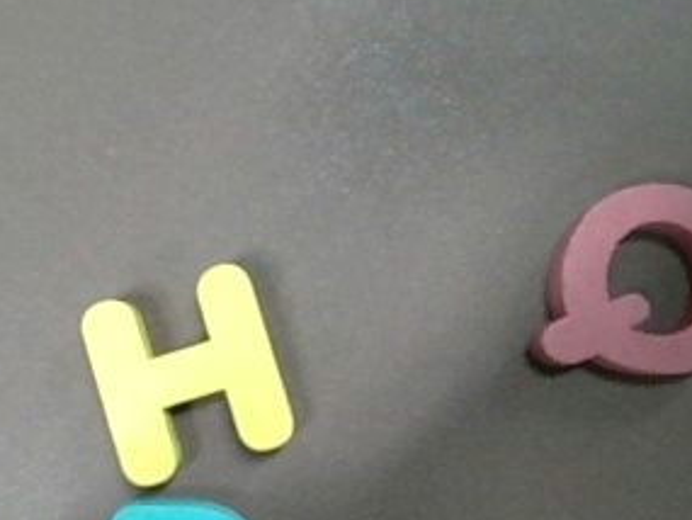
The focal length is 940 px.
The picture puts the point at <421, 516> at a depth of 16.1 centimetres.
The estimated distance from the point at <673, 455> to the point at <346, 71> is 8.6 centimetres.
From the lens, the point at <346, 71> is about 16.8 centimetres away.
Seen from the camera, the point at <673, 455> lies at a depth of 16.5 centimetres.
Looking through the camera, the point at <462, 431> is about 16.3 centimetres away.
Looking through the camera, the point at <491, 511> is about 16.2 centimetres away.
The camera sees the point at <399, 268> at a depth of 16.5 centimetres.
